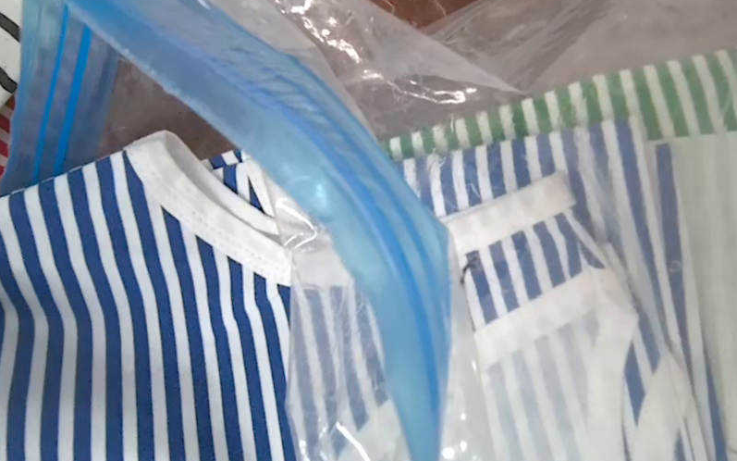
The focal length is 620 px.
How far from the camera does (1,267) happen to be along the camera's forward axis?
23.6 cm

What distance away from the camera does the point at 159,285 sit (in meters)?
0.238

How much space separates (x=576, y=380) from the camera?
0.203 meters

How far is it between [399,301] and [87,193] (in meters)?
0.171

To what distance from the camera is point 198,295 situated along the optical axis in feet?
0.781

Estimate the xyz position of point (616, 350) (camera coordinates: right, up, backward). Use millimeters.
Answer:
(81, -35, -201)

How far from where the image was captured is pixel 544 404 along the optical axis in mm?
205

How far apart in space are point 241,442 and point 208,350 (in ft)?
0.105

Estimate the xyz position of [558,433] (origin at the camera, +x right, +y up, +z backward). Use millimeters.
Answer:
(62, -59, -202)

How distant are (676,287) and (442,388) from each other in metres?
0.140

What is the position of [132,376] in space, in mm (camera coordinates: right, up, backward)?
(-81, -46, -236)

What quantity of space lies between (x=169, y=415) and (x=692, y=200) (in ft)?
0.643

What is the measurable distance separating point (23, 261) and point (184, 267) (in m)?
0.055

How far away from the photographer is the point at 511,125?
9.09 inches

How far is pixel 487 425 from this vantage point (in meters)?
0.208

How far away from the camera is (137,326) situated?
0.781 ft

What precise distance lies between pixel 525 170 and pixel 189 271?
127mm

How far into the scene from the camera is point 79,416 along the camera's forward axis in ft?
0.761
